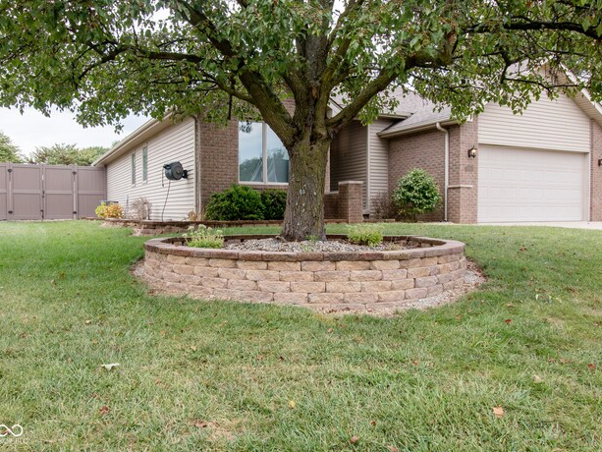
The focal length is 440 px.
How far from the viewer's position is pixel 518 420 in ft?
6.77

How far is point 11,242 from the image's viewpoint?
823 centimetres

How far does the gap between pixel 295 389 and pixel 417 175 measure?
10373 mm

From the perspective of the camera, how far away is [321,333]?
322cm

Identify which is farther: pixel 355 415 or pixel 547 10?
pixel 547 10

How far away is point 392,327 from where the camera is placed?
3384 millimetres

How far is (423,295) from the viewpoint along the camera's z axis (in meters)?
4.25

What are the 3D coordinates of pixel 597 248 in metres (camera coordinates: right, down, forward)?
(4.69, 0.35, 7.00)

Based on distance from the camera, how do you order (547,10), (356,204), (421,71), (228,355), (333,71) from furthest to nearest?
(356,204) > (421,71) > (333,71) > (547,10) > (228,355)

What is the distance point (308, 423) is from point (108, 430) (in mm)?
896

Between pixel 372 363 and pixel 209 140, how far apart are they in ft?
29.9

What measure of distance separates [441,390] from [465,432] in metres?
0.37

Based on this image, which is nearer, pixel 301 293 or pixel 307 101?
pixel 301 293

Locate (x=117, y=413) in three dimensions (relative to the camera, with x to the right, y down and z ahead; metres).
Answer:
(-0.88, 0.90, 2.10)

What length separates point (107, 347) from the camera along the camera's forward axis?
293 centimetres

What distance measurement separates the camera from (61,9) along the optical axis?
12.6 ft

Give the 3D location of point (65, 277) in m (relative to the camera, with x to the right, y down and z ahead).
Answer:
(-2.73, 0.60, 5.07)

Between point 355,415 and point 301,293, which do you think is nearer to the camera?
point 355,415

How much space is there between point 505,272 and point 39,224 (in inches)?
547

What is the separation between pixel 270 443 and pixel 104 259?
16.6ft

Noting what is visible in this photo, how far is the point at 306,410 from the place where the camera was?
214 centimetres

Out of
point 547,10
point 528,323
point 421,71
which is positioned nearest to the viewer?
point 528,323

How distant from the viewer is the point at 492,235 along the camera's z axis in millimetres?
8381
